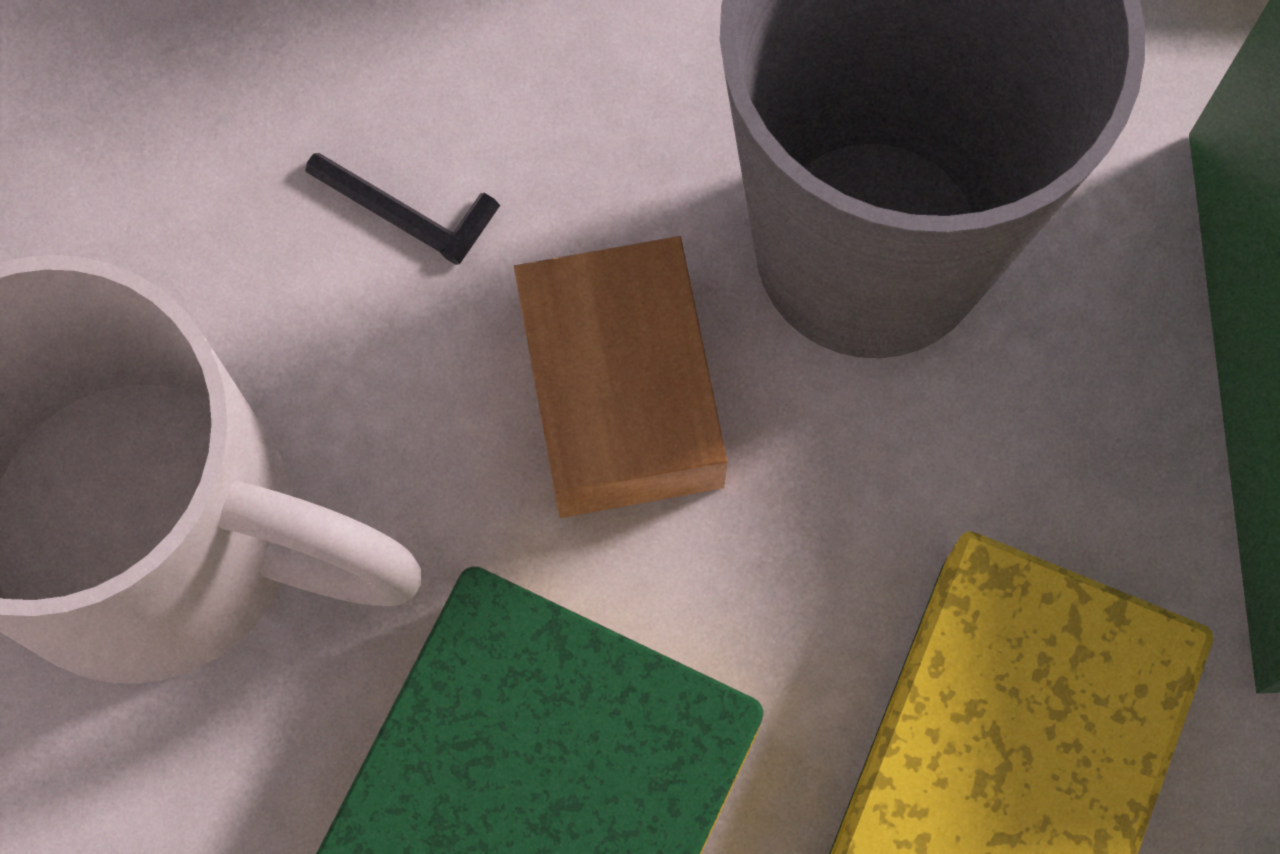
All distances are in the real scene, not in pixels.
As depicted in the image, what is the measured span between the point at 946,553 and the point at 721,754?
0.252ft

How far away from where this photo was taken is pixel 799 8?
1.428 ft

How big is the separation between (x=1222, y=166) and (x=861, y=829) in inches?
6.74

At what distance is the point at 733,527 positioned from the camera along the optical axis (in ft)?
1.584

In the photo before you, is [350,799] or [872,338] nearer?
[350,799]

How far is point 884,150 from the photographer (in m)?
0.503

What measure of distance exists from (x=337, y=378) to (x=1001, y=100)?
163mm

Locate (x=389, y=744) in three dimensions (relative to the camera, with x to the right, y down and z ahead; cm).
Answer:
(-5.2, 6.6, 44.1)

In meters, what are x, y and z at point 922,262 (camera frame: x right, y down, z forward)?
(0.054, -0.031, 0.404)

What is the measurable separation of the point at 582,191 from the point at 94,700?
162 mm

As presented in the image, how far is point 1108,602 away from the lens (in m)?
0.448

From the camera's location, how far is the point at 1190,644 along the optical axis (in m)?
0.445

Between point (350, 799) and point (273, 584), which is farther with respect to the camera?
point (273, 584)

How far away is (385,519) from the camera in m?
0.484

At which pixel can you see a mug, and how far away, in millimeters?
(133, 475), 483 millimeters

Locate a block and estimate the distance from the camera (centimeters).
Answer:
[621,376], 46.7 centimeters

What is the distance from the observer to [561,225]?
503mm

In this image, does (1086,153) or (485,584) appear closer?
(1086,153)

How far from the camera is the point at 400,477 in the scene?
0.486m
